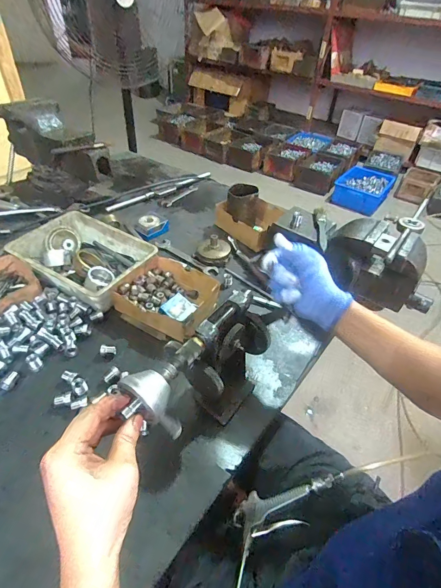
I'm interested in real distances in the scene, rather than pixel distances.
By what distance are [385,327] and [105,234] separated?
569 millimetres

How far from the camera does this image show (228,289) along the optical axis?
692mm

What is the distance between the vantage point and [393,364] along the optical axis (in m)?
0.435

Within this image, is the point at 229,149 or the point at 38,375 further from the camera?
the point at 229,149

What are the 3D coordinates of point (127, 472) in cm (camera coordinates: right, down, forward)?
(-7.2, 13.8, 25.5)

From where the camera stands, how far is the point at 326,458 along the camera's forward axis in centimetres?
54.7

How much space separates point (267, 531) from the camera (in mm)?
484

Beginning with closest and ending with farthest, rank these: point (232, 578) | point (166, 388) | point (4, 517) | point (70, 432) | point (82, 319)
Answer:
point (70, 432), point (166, 388), point (4, 517), point (232, 578), point (82, 319)

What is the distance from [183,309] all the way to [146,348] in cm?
9.4

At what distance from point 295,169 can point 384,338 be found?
243.9cm

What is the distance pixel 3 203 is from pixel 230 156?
2.187 metres

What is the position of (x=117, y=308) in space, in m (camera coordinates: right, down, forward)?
(-0.193, 0.027, 0.620)

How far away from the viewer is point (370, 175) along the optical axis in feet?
8.089

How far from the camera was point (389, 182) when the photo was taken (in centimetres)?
241.4

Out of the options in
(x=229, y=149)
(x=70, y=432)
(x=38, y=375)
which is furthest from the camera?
(x=229, y=149)

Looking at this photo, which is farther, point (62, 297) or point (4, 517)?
point (62, 297)

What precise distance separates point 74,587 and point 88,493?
55mm

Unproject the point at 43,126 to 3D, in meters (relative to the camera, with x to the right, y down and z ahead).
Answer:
(-0.486, -0.461, 0.908)

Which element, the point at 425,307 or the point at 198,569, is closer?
the point at 198,569

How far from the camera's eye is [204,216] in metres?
0.907

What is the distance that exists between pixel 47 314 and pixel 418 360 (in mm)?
589

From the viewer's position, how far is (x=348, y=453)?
1010 millimetres

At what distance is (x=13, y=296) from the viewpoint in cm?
57.7
